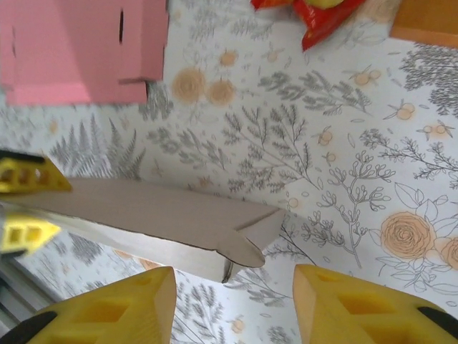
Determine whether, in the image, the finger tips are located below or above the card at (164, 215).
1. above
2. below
2
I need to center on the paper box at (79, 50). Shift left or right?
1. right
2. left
2
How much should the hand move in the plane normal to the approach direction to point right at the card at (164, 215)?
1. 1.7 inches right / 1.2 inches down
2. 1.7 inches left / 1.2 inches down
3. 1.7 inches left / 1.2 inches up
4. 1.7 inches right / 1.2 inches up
2
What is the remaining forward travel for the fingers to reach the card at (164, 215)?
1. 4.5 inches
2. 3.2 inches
2
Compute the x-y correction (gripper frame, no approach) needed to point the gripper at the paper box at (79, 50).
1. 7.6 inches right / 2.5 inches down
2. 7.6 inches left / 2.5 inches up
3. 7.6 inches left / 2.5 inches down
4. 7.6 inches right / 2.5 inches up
2
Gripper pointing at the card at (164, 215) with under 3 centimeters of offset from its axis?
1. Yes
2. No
2
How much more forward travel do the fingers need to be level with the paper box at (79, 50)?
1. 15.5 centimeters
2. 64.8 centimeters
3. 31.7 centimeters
3
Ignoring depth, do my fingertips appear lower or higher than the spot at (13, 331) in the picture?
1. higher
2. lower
1
